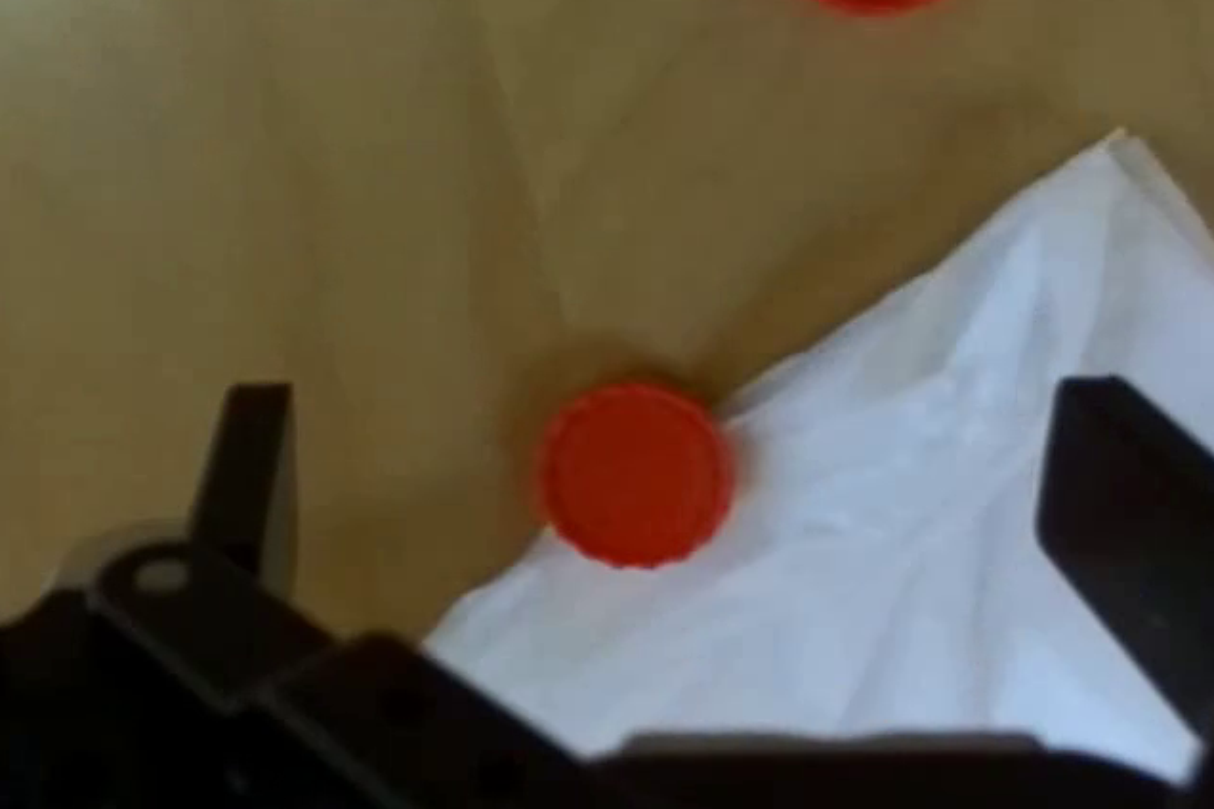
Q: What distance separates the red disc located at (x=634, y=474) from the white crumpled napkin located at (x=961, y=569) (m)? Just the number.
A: 0.060
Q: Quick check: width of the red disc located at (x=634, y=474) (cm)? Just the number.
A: 3.2
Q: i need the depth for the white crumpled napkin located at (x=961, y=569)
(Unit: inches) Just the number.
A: 9.3
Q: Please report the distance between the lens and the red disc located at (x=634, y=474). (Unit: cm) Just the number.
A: 22.7
